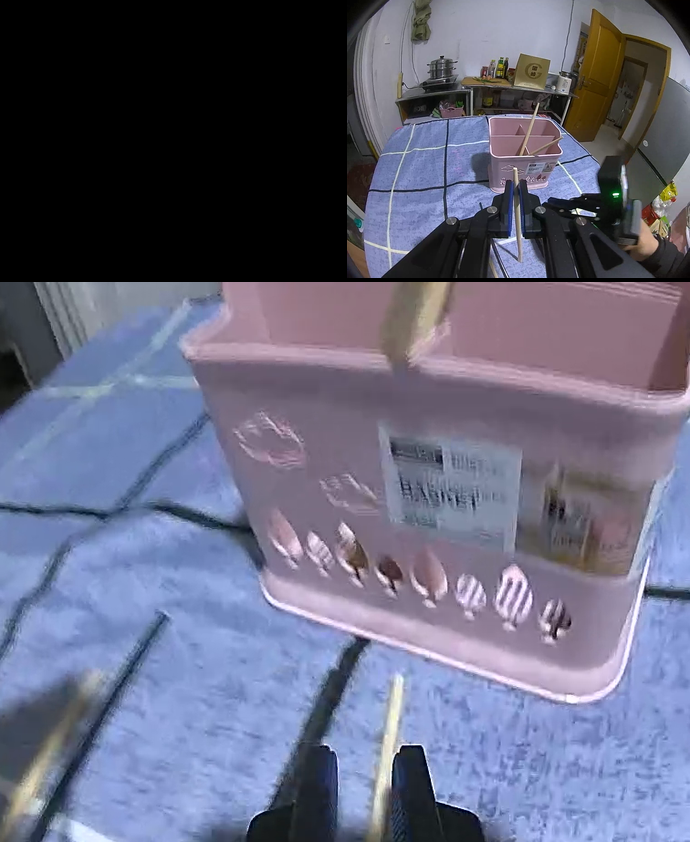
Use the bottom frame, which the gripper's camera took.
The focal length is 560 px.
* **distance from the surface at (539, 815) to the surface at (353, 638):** 0.092 m
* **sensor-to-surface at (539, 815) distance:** 0.144 m
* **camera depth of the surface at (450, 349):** 0.159 m
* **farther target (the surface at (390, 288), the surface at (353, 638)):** The surface at (353, 638)
